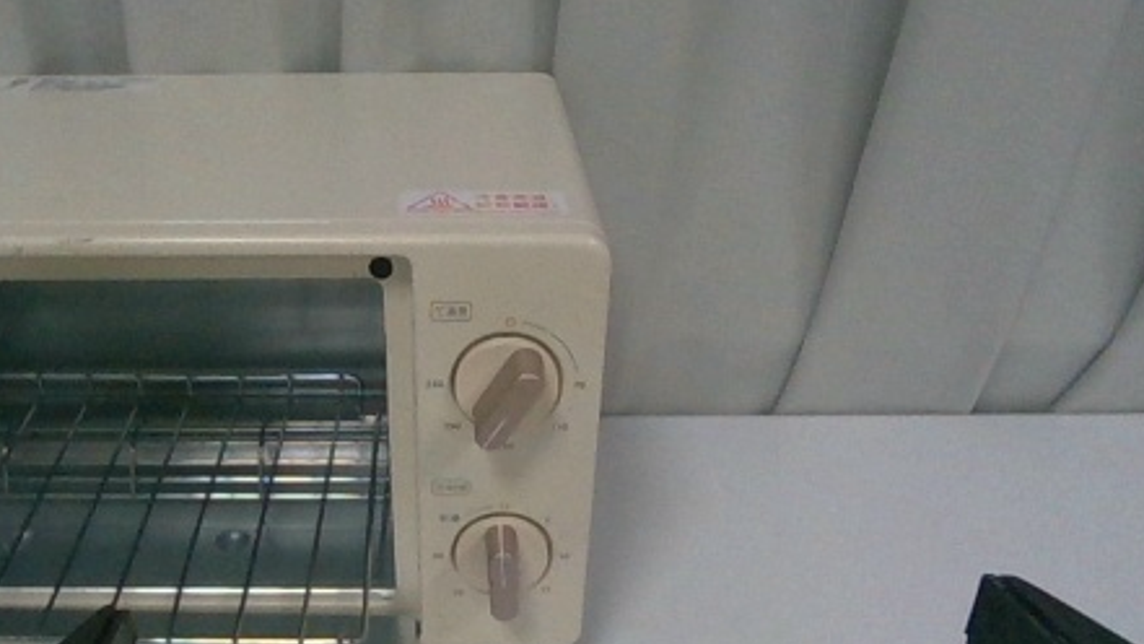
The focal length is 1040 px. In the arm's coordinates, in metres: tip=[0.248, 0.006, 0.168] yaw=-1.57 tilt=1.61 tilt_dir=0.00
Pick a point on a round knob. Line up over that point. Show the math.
Round knob: pixel (507, 380)
Spot straight below the gripper: below the picture
Gap right in the picture ≈ 0.016 m
Gap up in the picture ≈ 0.219 m
Picture right, in the arm's axes = (cos(yaw), sin(yaw)) = (cos(-1.57), sin(-1.57)) = (0.001, -1.000)
Picture up, in the arm's axes = (-sin(yaw), cos(yaw)) = (1.000, 0.001)
Move = gap right × picture right + gap up × picture up = 0.016 × (0.001, -1.000) + 0.219 × (1.000, 0.001) = (0.219, -0.016) m
Goal = tip + move = (0.248, 0.006) + (0.219, -0.016) = (0.467, -0.010) m
Distance to move = √(0.219² + (-0.016)²) = 0.220 m
Lined up already (within 0.02 m)? 0.220 ≥ 0.02, so no
